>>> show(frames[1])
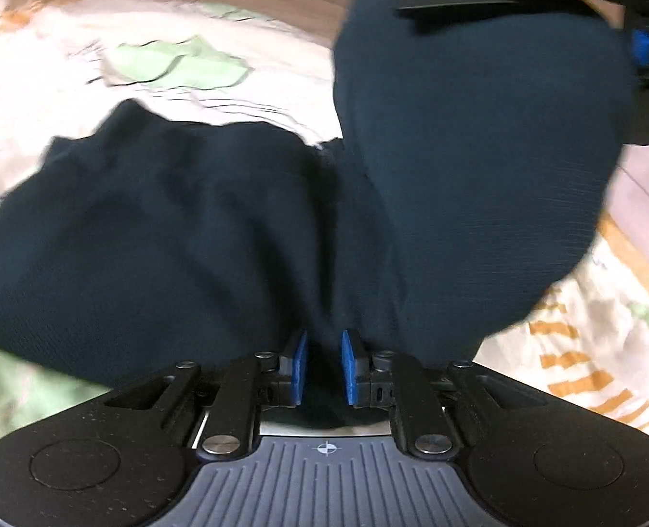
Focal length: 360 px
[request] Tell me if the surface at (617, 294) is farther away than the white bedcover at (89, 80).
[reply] yes
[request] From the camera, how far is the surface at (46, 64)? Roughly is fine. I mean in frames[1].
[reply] 284 millimeters
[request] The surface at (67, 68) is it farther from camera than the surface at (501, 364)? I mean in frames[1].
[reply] yes
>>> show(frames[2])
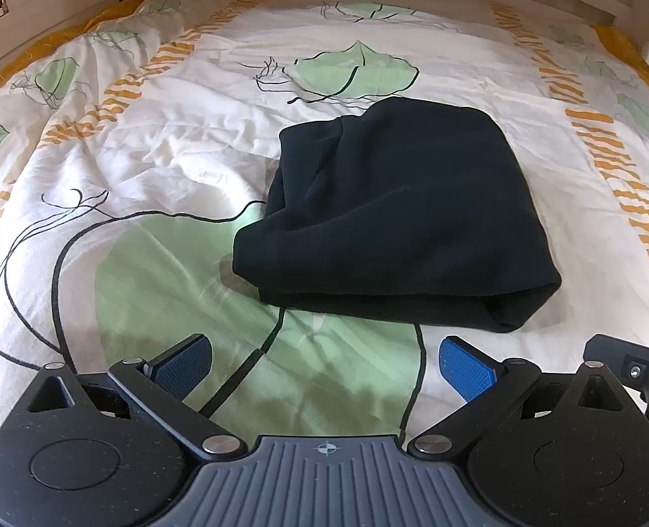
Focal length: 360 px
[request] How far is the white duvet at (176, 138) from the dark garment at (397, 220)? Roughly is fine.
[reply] 325 millimeters
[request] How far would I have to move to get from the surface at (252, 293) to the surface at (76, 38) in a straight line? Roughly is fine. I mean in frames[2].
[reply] 904 millimeters
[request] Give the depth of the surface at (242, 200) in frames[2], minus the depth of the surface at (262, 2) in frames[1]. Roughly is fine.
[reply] -546 millimeters
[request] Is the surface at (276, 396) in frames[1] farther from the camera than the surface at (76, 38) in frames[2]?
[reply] no
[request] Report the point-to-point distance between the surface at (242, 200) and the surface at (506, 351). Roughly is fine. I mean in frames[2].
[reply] 253 millimeters
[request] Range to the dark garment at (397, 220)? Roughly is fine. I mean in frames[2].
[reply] 205 millimeters
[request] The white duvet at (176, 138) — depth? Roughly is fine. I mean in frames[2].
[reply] 398 millimeters
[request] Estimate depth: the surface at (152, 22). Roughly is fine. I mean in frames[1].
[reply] 485 millimeters
